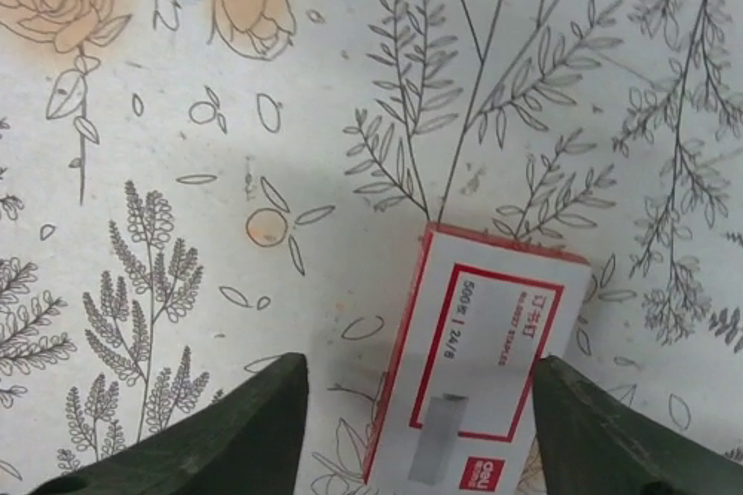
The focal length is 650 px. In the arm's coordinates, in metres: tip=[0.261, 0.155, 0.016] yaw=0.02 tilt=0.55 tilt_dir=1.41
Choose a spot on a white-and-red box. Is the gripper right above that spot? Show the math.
White-and-red box: pixel (497, 290)
Going straight down, the gripper lands at: (417, 365)
Gap right in the image ~ 0.018 m
Gap up in the image ~ 0.018 m
Image right, in the arm's axes = (cos(yaw), sin(yaw)) = (cos(0.02), sin(0.02)) = (1.000, 0.020)
Image up, in the arm's axes = (-sin(yaw), cos(yaw)) = (-0.020, 1.000)
Move = gap right * image right + gap up * image up = 0.018 * (1.000, 0.020) + 0.018 * (-0.020, 1.000) = (0.018, 0.018) m
Target = tip + move = (0.261, 0.155) + (0.018, 0.018) = (0.279, 0.173) m
Distance to move = sqrt(0.018**2 + 0.018**2) = 0.025 m
Lined up (within 0.02 m)? 0.025 >= 0.02, so no
